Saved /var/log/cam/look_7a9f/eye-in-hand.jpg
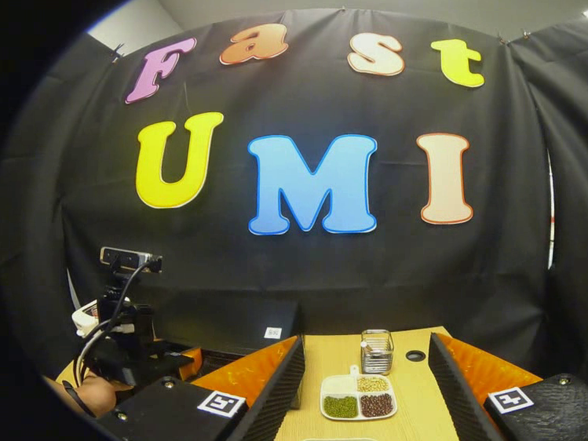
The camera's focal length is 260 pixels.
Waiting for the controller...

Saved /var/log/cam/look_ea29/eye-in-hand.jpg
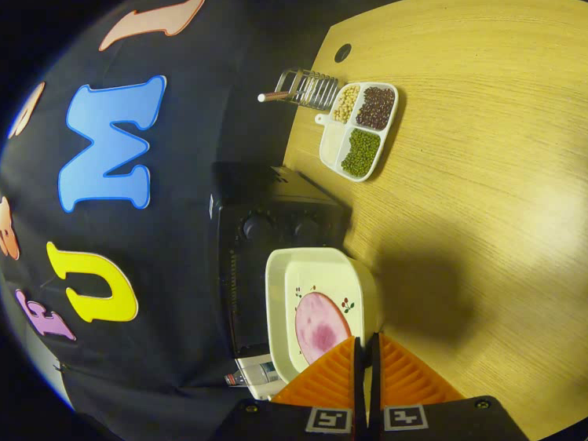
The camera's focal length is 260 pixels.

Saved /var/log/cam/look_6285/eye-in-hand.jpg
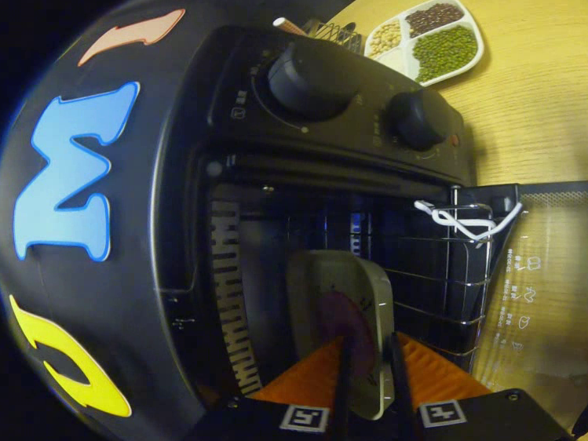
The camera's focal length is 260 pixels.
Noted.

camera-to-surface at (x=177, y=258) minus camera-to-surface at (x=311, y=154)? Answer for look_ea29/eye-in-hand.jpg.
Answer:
194 millimeters
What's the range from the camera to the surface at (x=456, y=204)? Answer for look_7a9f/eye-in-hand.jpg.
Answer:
625 millimeters
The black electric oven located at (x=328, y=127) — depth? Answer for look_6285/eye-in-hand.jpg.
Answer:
83 millimeters
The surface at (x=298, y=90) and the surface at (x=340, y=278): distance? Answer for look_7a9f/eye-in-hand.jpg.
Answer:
649 millimeters
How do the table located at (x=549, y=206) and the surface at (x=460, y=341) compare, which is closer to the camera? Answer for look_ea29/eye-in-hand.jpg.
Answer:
The table located at (x=549, y=206)
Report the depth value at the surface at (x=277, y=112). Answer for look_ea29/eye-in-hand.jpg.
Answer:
577 millimeters
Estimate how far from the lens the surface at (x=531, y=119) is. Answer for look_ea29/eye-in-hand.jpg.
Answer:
121 millimeters
